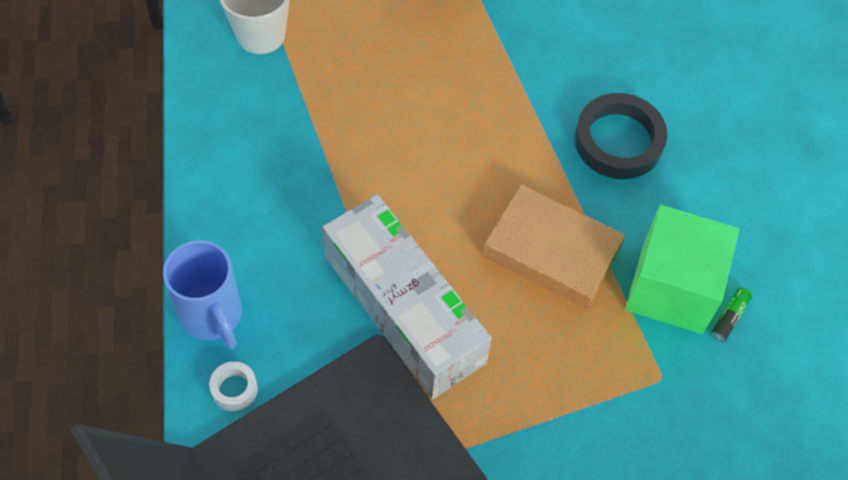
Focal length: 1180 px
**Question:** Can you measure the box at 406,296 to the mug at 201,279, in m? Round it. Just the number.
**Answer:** 0.2

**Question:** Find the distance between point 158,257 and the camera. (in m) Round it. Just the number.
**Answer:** 2.3

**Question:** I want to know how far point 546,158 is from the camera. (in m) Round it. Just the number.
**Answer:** 1.4

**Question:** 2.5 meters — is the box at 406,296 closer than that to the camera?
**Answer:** Yes.

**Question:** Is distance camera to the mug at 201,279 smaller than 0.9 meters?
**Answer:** No.

